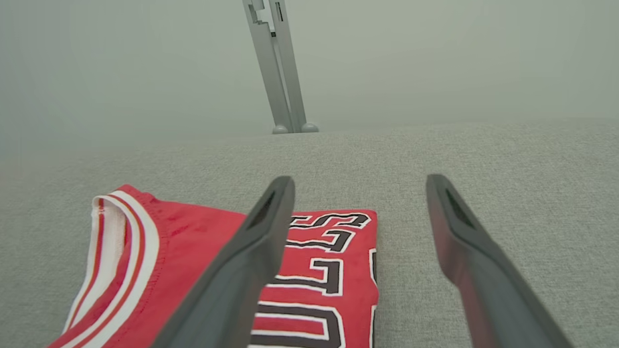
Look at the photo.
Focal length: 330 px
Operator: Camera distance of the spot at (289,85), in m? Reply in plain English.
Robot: From the viewpoint of this photo, the spot at (289,85) is 0.736 m away.
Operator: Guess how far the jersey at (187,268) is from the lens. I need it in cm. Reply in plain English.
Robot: From the viewpoint of this photo, the jersey at (187,268) is 23.2 cm away.
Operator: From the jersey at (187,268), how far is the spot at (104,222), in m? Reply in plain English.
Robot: The distance of the jersey at (187,268) from the spot at (104,222) is about 0.093 m.
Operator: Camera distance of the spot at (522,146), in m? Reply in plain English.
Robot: The spot at (522,146) sits 0.348 m from the camera.
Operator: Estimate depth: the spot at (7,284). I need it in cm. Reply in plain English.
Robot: The spot at (7,284) is at a depth of 30.1 cm.
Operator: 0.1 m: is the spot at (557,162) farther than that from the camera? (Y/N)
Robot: Y
